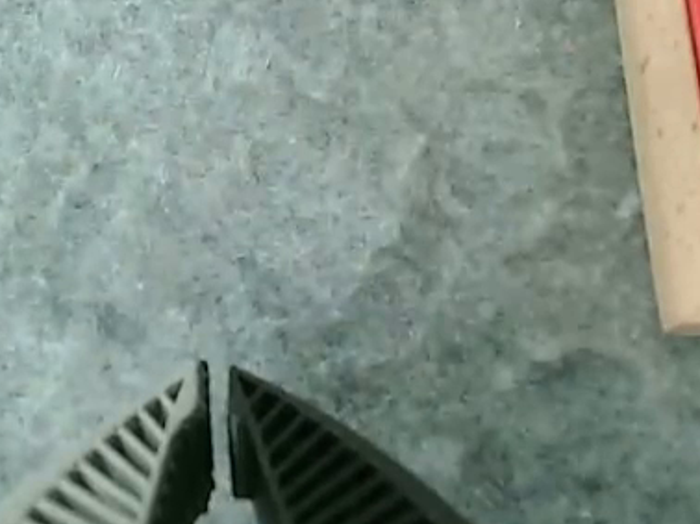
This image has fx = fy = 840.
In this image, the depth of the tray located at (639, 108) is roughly 6.0 inches.
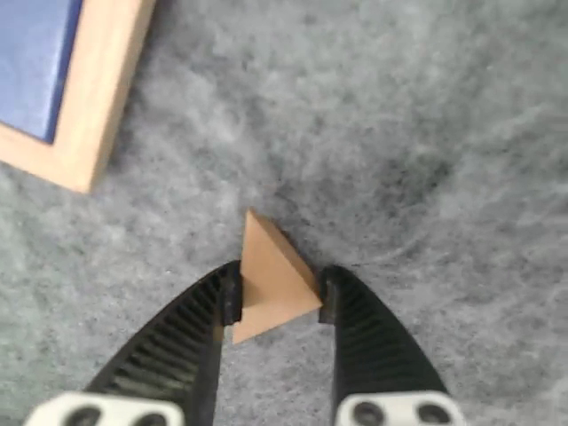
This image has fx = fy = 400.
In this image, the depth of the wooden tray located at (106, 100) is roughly 3.5 inches.
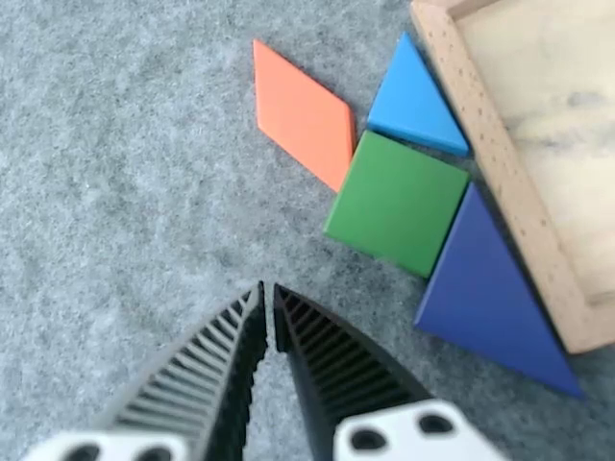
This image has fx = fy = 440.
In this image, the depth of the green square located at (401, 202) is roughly 4.8 inches.
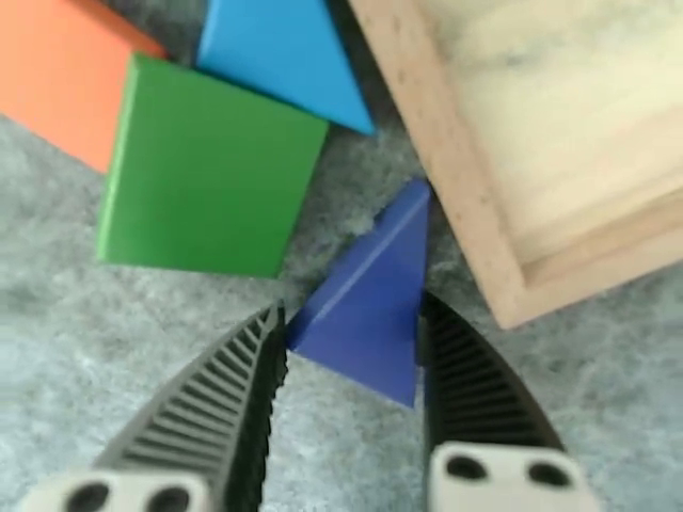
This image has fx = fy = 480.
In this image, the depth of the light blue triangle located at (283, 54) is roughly 3.2 inches.
